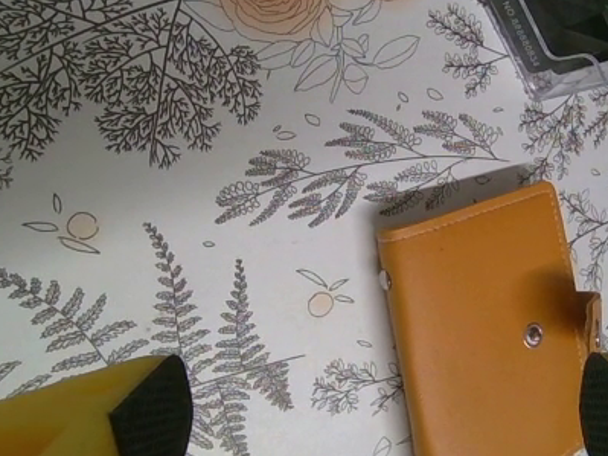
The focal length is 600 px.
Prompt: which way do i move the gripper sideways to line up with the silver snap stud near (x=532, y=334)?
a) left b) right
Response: b

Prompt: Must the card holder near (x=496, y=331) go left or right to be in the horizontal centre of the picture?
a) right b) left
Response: b

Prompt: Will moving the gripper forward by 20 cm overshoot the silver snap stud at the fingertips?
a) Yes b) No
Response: a

